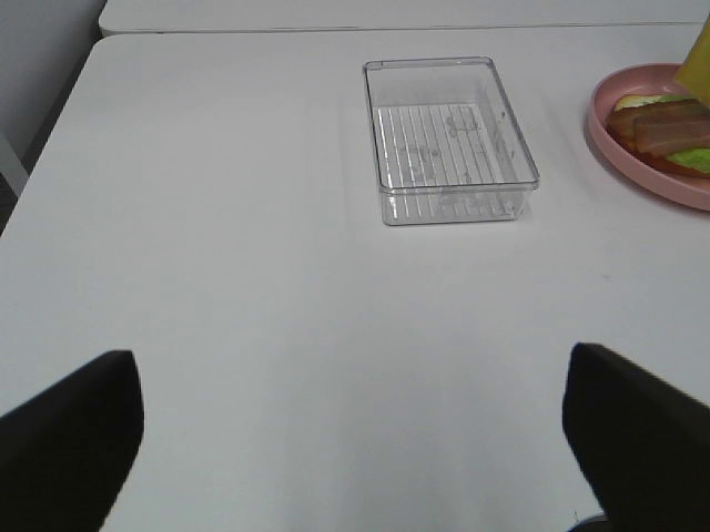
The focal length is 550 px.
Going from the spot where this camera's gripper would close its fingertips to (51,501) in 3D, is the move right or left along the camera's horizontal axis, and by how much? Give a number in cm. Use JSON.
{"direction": "left", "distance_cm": 4.7}

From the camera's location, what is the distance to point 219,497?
1.096 ft

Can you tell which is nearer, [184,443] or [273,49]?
[184,443]

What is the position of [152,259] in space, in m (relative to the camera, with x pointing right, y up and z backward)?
(-0.165, -0.015, -0.454)

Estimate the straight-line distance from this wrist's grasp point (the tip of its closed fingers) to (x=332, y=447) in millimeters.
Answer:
254

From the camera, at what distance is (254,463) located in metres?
0.347

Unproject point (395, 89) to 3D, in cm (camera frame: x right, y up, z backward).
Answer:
(4.5, 16.2, -58.3)

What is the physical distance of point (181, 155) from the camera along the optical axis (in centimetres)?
53.8

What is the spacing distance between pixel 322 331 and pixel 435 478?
0.420 feet

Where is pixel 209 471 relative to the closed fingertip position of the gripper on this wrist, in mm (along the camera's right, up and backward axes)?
(-90, -112, -223)

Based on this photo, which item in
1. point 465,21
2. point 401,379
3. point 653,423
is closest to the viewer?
point 653,423

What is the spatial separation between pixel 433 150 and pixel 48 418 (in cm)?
49.3

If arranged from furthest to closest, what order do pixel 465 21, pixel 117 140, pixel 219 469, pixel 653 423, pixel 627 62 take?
pixel 465 21 → pixel 627 62 → pixel 117 140 → pixel 219 469 → pixel 653 423

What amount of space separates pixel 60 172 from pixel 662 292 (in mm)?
538

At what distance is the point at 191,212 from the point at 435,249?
21.8 centimetres

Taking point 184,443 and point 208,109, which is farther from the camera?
point 208,109

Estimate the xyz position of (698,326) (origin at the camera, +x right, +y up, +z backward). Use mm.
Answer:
(260, -64, -416)

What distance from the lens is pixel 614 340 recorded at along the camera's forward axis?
40.7 cm

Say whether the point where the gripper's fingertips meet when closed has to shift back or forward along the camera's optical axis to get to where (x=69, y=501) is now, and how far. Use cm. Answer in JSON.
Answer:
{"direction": "back", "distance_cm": 2.9}

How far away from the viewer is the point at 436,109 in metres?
0.591

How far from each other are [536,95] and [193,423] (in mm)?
484

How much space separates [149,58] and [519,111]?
430mm

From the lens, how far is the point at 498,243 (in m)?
0.468

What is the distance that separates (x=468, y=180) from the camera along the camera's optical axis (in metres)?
0.520

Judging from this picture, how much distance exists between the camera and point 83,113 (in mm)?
580

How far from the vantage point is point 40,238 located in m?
0.468
